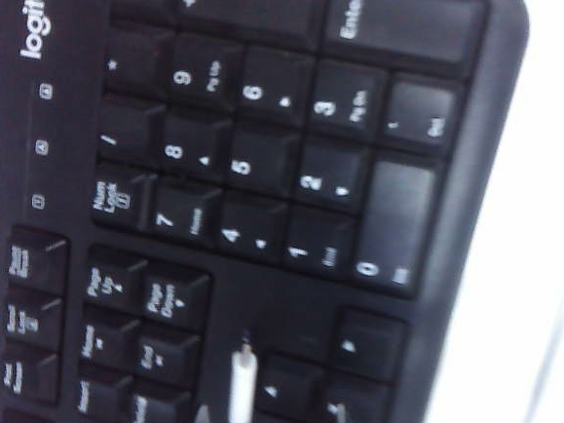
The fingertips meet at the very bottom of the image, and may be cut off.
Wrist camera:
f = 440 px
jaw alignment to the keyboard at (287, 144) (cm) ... 0.2 to the right, 4.5 up
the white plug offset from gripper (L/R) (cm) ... 1.0 to the left
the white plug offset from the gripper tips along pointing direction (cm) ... 1.9
